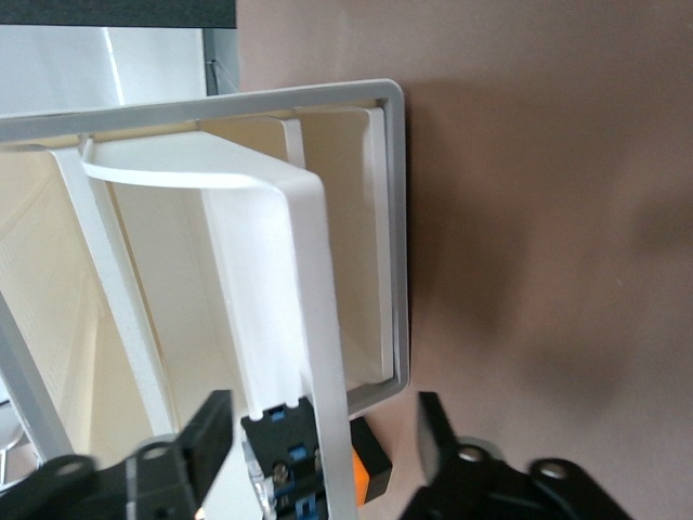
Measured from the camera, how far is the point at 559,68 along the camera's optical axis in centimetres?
20.7

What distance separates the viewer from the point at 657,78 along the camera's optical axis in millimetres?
171

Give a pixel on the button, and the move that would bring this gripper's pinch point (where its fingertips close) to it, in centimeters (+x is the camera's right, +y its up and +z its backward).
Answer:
(287, 460), offset (-1.5, -1.7, -0.3)

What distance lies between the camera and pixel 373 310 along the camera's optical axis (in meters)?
0.396

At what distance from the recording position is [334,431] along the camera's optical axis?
0.160m

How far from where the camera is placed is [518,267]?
0.849ft

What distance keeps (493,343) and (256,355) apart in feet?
0.553

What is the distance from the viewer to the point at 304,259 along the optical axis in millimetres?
130

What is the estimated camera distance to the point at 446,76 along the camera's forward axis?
27.7 cm

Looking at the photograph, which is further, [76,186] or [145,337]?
[145,337]

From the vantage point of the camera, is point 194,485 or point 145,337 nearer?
point 194,485

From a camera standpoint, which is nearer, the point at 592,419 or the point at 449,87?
the point at 592,419

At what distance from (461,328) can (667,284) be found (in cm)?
15.3

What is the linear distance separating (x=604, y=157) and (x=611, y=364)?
0.346 feet

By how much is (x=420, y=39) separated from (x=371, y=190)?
0.371 ft

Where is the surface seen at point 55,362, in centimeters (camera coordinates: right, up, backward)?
(-21.5, -7.1, -30.3)

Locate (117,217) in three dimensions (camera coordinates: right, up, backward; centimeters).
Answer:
(-15.6, 3.2, -28.0)

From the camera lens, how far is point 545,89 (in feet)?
0.709
